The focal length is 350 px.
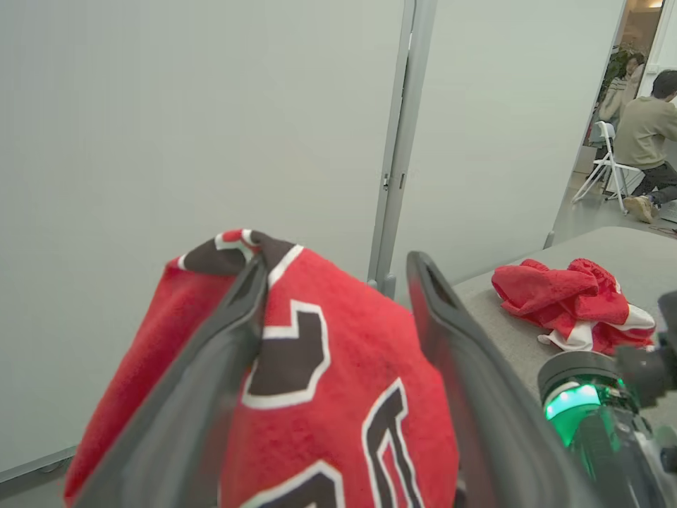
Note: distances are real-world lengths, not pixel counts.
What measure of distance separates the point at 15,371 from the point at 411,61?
2.773ft

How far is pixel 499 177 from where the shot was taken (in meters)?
1.04

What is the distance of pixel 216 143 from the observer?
1.658 ft

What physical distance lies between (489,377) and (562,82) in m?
1.32

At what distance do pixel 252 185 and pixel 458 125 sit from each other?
1.785 ft

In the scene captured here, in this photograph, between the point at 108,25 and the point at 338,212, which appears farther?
the point at 338,212

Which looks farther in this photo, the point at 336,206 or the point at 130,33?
the point at 336,206

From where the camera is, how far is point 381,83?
0.65 m

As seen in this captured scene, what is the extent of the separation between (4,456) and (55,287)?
0.29 m

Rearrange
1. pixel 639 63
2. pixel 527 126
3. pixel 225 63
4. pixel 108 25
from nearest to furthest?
pixel 108 25 → pixel 225 63 → pixel 527 126 → pixel 639 63

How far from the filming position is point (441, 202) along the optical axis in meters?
0.91

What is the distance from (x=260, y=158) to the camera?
0.56 meters

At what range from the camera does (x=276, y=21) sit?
1.603 ft

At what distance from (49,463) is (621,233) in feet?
4.84

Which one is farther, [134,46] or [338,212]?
[338,212]

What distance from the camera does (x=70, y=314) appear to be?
471 millimetres

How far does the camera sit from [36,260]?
42.1 centimetres

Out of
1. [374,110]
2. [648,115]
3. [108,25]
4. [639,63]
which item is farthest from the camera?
[639,63]

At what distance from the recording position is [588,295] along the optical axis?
17.27 inches

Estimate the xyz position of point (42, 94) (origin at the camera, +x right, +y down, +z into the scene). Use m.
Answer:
(-0.335, -0.181, 0.361)

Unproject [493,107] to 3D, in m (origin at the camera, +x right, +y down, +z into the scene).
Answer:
(0.407, -0.384, 0.888)

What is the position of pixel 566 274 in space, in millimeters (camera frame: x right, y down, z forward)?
(295, 26, 446)

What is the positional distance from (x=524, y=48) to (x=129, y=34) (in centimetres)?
92.1
